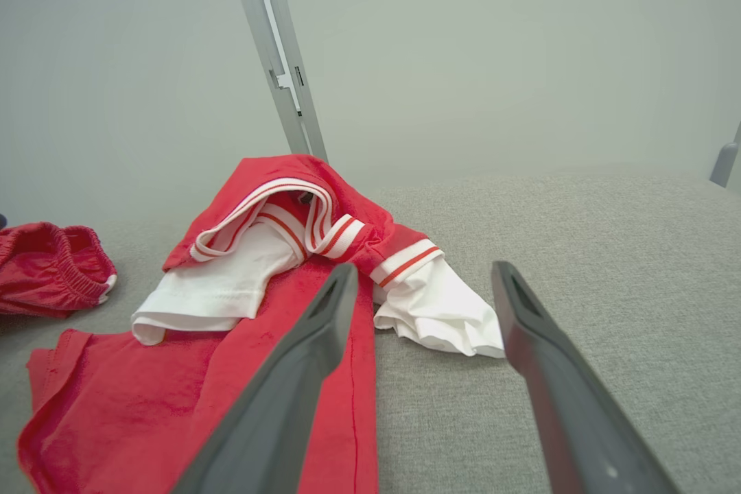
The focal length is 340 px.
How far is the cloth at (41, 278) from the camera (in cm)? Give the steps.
Real size ≈ 8.0 cm
Opposite edges: (36, 223), (46, 316)
Apparent size = √((46 - 36)² + (316 - 223)²) = 94 px
Depth = focal length × real size / apparent size = 340 × 8.0 / 94 = 28.9 cm
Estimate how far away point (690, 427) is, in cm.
16.7
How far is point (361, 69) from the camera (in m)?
0.678
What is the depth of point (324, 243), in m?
0.223
